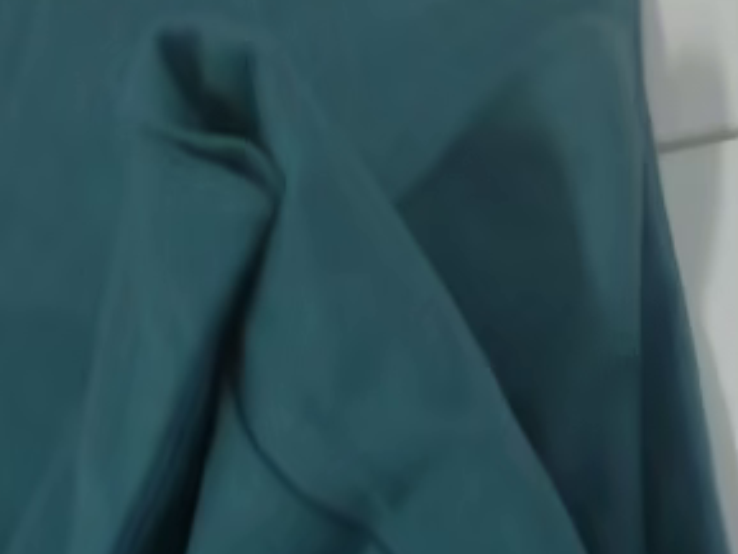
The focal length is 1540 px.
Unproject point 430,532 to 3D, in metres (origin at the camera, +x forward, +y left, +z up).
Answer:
(0.245, -0.010, -0.041)

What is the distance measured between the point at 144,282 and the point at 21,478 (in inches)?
3.47

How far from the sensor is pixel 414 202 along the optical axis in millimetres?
325

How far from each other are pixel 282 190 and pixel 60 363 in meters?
0.105

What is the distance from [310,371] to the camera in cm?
23.9

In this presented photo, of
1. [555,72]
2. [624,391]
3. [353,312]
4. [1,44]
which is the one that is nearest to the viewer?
[353,312]

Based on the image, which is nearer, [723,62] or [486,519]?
[486,519]

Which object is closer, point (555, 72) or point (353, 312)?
point (353, 312)

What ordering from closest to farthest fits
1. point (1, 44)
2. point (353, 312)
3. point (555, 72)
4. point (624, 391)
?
point (353, 312), point (624, 391), point (555, 72), point (1, 44)

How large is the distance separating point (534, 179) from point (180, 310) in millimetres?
93

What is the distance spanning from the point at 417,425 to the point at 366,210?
3.6 centimetres

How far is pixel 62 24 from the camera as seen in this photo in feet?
1.311

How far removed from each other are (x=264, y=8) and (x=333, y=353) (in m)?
0.163

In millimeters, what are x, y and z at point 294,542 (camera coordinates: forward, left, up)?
(245, 12, -43)

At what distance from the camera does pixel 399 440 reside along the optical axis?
0.239 metres

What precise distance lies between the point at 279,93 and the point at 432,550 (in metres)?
0.078

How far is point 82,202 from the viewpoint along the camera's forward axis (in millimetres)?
359

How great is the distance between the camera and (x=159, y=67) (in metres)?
0.259

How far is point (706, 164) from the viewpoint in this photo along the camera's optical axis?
0.321 m

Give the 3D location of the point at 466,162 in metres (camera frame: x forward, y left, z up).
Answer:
(0.322, -0.020, 0.023)

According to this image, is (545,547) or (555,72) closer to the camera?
(545,547)

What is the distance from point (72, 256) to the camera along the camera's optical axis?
34.9 cm

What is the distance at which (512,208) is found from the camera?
305 mm
